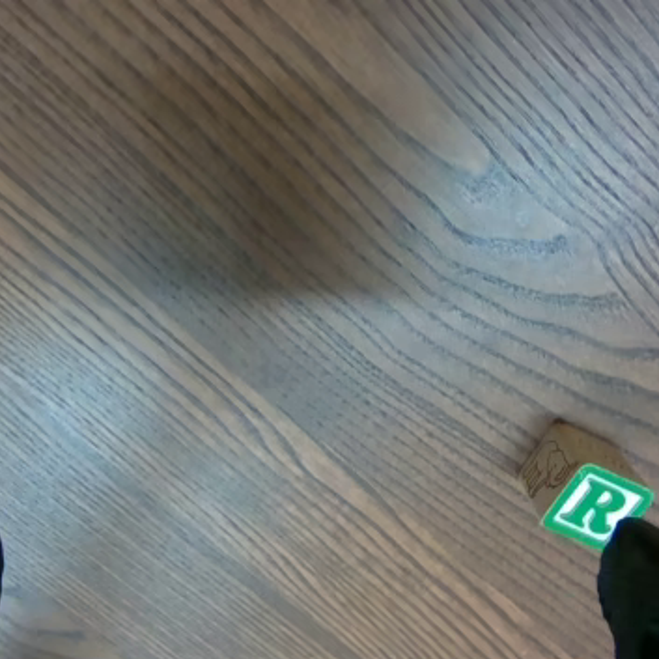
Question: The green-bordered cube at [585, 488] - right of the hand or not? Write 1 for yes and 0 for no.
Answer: 1

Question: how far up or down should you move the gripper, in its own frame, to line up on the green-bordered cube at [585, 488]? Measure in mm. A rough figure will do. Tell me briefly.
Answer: It's 70 mm down.

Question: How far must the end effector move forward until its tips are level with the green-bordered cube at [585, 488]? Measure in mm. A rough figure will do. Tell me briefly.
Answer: 98 mm forward.

